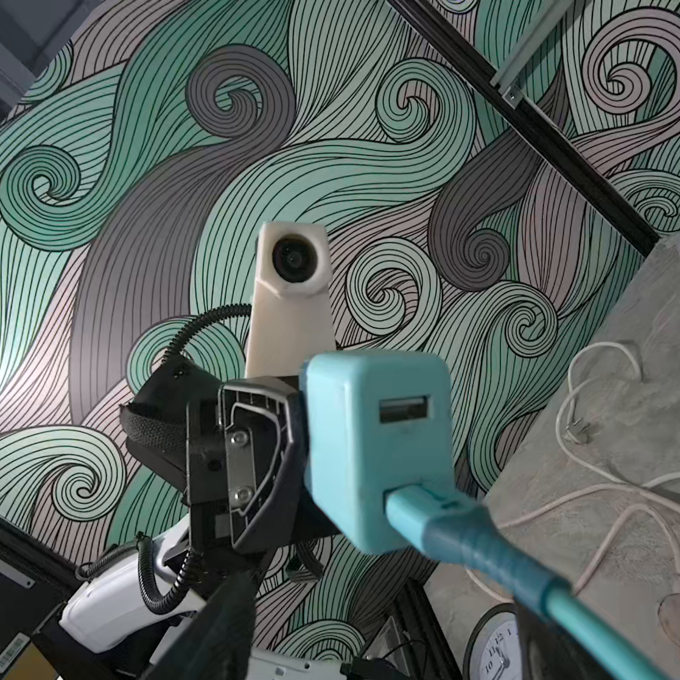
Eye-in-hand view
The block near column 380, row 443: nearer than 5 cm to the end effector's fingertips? Yes.
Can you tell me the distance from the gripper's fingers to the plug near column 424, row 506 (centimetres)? It measures 2.8 cm.
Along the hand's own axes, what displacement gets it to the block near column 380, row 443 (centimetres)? Move the gripper 0.1 cm to the right, 3.1 cm up and 1.1 cm forward.
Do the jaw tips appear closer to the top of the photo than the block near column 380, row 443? No.
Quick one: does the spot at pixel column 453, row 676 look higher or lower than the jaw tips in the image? The spot at pixel column 453, row 676 is lower in the image.
